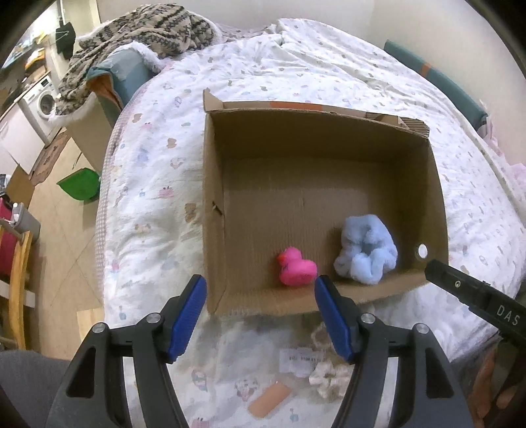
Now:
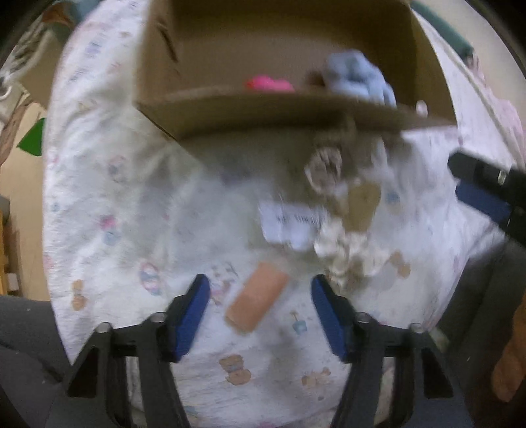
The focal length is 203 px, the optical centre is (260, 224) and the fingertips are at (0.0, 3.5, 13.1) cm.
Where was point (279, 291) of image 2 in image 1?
[284, 396]
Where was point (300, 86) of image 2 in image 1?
[322, 247]
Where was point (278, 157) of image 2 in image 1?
[297, 317]
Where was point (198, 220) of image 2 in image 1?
[237, 354]
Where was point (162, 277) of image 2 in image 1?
[209, 380]
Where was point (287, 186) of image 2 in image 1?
[300, 336]
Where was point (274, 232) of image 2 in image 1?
[286, 367]
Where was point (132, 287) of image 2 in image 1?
[185, 381]
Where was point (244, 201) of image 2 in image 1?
[269, 344]
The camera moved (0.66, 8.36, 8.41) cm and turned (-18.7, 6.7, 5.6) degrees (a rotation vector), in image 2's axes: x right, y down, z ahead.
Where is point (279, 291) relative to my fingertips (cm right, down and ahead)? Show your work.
Match in image 1: (284, 396)
Lens distortion: too large to triangulate
Depth by eye ~ 14.4 cm
Right of the camera ~ 1.4 cm
Down from the camera ~ 4.9 cm
Offset = (right, down, depth) - fingertips = (1.4, 4.9, 14.4) - (0.0, 3.5, 13.1) = (1.4, 1.4, 1.3) cm
Between the fingers? maybe
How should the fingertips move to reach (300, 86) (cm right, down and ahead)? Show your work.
Match in image 1: (322, 247)
Lens distortion: too large to triangulate
Depth by eye ~ 17.4 cm
Right of the camera ~ 4.2 cm
Down from the camera ~ -14.4 cm
Offset = (right, down, depth) - fingertips = (4.2, -14.4, 17.4) - (0.0, 3.5, 13.1) = (4.2, -17.9, 4.3) cm
Between the fingers? no
